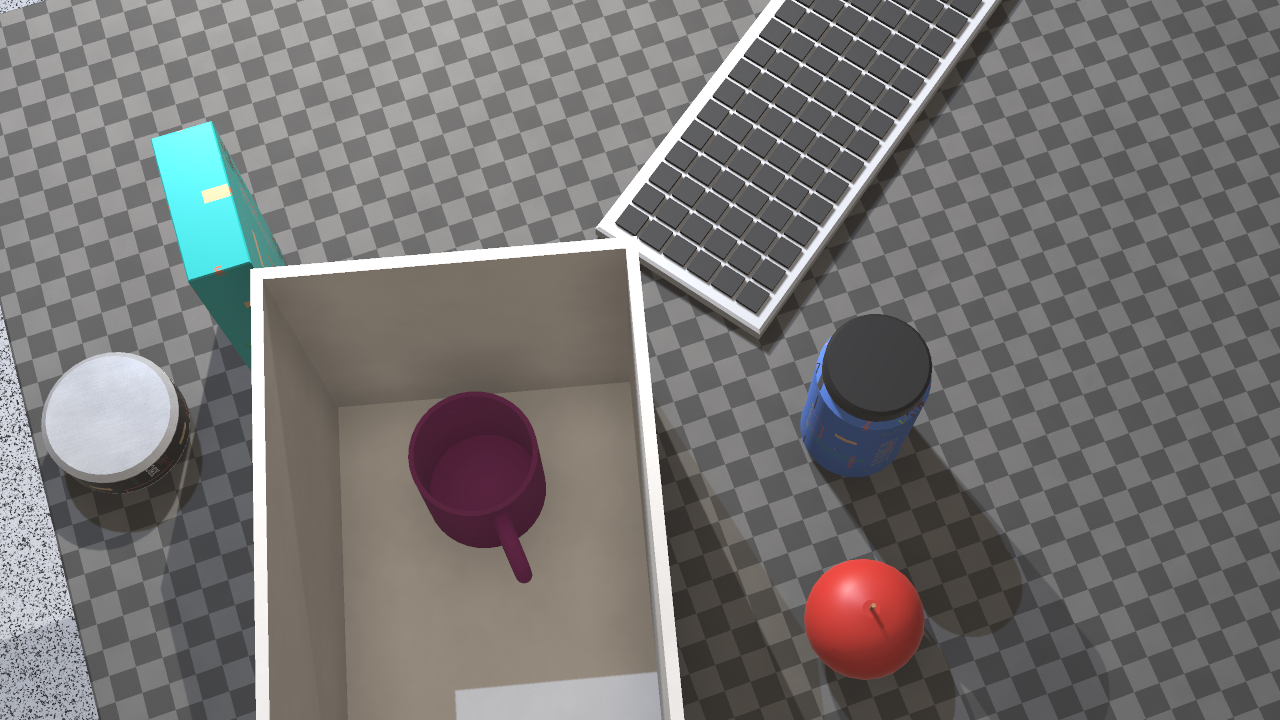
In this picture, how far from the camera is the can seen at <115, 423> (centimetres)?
100.6 cm.

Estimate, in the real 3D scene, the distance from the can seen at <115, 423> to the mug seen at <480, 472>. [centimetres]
22.7 cm.

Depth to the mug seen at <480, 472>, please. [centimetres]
102.4 cm.

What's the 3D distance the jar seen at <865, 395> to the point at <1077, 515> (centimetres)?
19.9 cm.

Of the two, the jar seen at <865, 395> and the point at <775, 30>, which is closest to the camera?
The jar seen at <865, 395>.

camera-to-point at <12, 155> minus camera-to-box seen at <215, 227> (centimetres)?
22.1 cm.

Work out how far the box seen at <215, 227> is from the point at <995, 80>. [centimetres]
54.5 cm.

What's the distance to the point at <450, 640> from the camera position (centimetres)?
99.3 cm.

